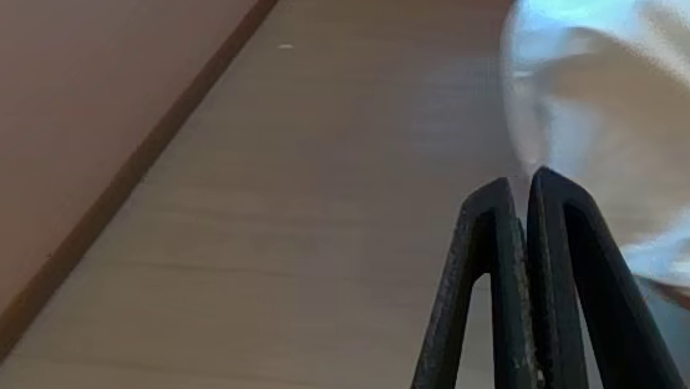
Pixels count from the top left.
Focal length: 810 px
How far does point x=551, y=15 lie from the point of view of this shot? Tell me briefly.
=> Roughly 0.58 meters from the viewpoint.
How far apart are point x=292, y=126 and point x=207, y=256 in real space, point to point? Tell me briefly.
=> About 0.35 meters apart.
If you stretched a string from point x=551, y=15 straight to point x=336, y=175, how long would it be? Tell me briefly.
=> 0.78 meters
